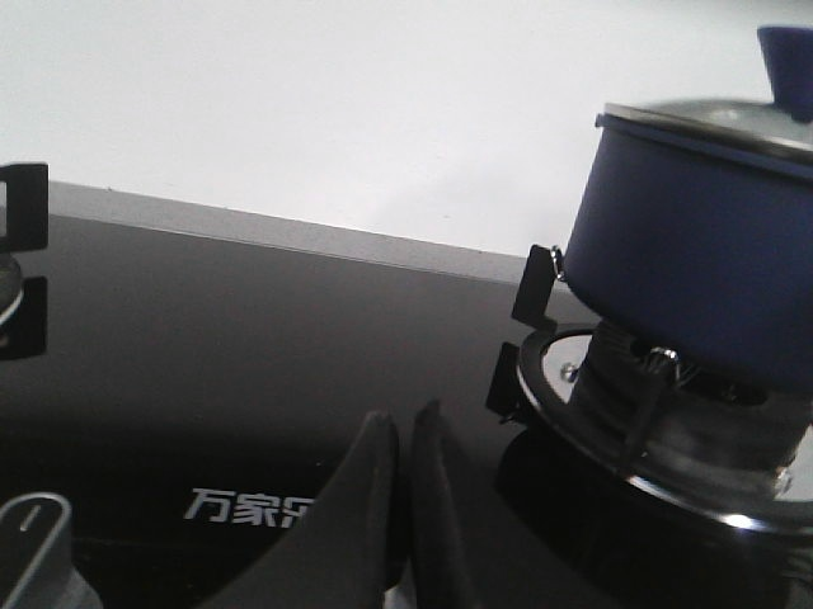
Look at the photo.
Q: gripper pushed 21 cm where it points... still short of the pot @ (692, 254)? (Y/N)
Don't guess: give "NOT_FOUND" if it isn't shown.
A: N
